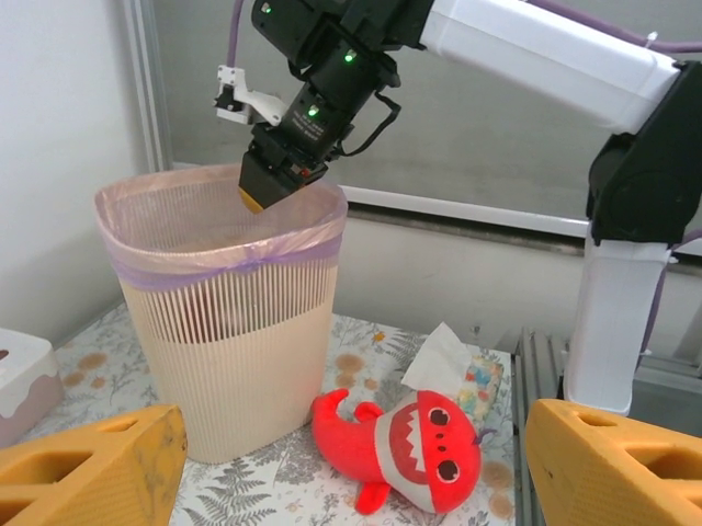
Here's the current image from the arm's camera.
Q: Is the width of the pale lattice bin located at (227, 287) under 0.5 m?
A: yes
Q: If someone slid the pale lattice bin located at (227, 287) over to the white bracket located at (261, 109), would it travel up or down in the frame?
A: up
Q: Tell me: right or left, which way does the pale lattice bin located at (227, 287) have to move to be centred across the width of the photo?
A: right
